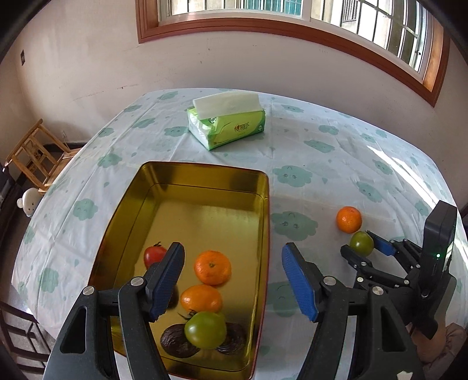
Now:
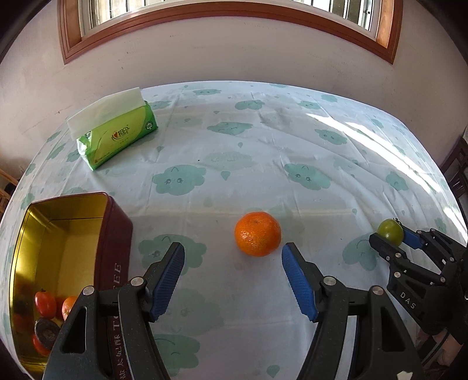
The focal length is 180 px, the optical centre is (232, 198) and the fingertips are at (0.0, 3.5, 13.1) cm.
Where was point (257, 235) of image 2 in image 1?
[353, 219]
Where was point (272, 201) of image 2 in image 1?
[351, 203]
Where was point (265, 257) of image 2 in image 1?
[351, 235]
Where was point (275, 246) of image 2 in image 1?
[357, 230]
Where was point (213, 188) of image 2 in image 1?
[317, 187]
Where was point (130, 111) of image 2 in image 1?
[251, 112]
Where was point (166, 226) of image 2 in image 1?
[290, 206]
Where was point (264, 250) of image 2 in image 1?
[354, 228]
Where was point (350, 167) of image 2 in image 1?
[394, 192]
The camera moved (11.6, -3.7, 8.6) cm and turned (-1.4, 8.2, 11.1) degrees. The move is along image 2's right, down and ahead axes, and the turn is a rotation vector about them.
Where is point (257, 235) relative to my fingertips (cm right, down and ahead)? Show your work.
Same point in image 1: (353, 219)
Lens distortion: too large to triangulate
Depth by eye ≈ 14.1 cm
Right of the camera = (x − centre x) × depth ÷ focal length = (257 − 232) × 14.1 ÷ 180 = 2.0 cm
Down from the camera = (y − centre y) × depth ÷ focal length = (235 − 198) × 14.1 ÷ 180 = 2.9 cm
Offset = (right, down, depth) − fingertips = (2.0, 2.9, 14.1) − (0.0, 3.5, 13.1) = (2.0, -0.6, 1.0) cm
Between the fingers? maybe
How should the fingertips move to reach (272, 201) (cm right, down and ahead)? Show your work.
Same point in image 1: (351, 203)
Lens distortion: too large to triangulate
Depth by eye ≈ 19.7 cm
Right of the camera = (x − centre x) × depth ÷ focal length = (272 − 232) × 19.7 ÷ 180 = 4.4 cm
Down from the camera = (y − centre y) × depth ÷ focal length = (201 − 198) × 19.7 ÷ 180 = 0.3 cm
Offset = (right, down, depth) − fingertips = (4.4, 0.3, 19.7) − (0.0, 3.5, 13.1) = (4.4, -3.2, 6.6) cm
Between the fingers? no
